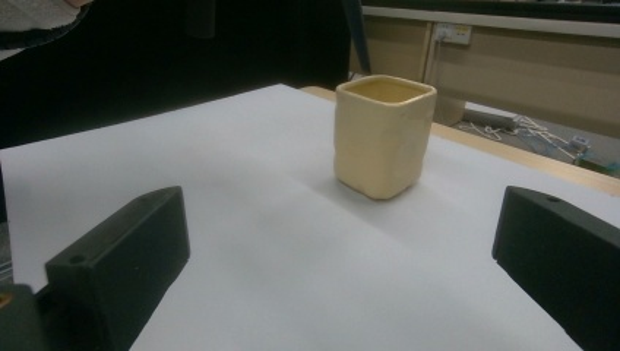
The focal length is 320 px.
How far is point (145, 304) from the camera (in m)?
0.069
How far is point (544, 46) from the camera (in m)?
1.270
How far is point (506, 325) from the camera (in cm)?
21.9
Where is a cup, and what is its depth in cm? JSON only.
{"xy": [364, 122], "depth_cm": 30.2}
